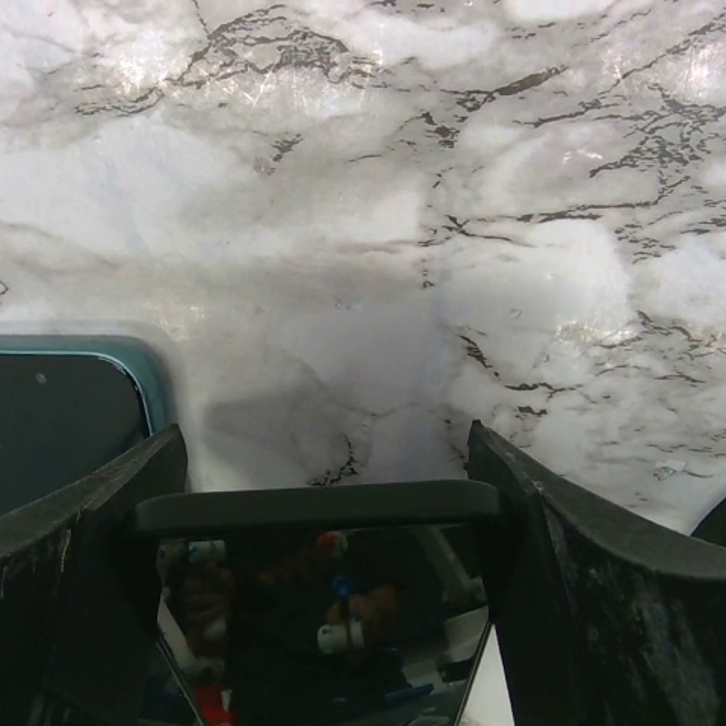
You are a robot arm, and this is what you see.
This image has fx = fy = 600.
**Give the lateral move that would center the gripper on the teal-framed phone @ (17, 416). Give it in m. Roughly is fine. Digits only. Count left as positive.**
+0.08

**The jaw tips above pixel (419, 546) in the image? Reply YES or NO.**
YES

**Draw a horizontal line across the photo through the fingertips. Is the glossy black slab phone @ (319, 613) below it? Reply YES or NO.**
YES

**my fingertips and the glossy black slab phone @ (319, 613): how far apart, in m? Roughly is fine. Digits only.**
0.05

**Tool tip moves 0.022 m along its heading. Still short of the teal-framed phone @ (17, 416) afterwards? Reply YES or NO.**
NO

